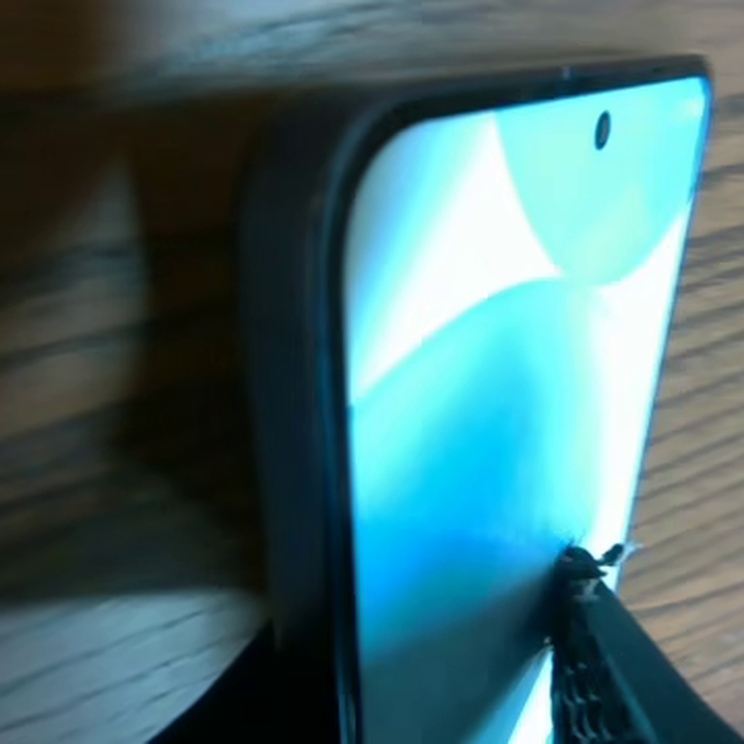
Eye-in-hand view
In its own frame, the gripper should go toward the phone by 0.2 inches right and 2.3 inches up.
